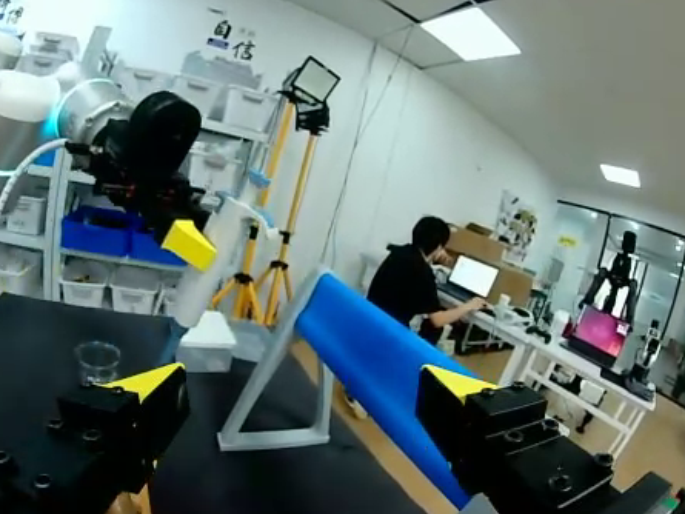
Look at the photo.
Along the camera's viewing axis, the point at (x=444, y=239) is 177 centimetres out.
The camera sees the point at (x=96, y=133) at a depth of 24 centimetres.
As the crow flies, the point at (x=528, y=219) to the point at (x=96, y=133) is 531 centimetres.
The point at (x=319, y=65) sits 153 centimetres from the camera.
